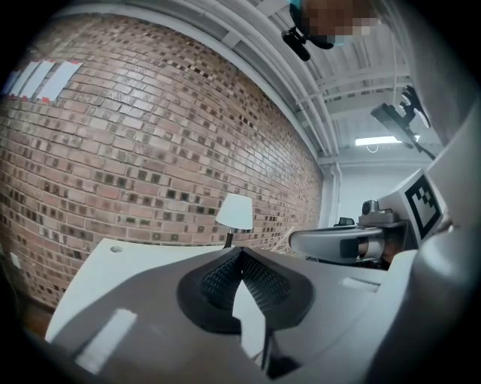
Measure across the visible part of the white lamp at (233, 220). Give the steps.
True span ~ 18.4 cm
Endpoints: (217, 221), (252, 219)
Span in the image = sqrt((252 - 217)**2 + (221 - 219)**2) = 35 px
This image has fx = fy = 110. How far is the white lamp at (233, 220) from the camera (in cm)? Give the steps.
Distance from the camera = focal length * true span / span in the image = 110 * 18.4 / 35 = 57.8 cm
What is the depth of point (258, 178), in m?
1.00
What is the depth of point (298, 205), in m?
1.63
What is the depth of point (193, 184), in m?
0.64
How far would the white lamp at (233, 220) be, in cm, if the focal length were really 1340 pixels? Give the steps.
Distance from the camera = focal length * true span / span in the image = 1340 * 18.4 / 35 = 704.5 cm
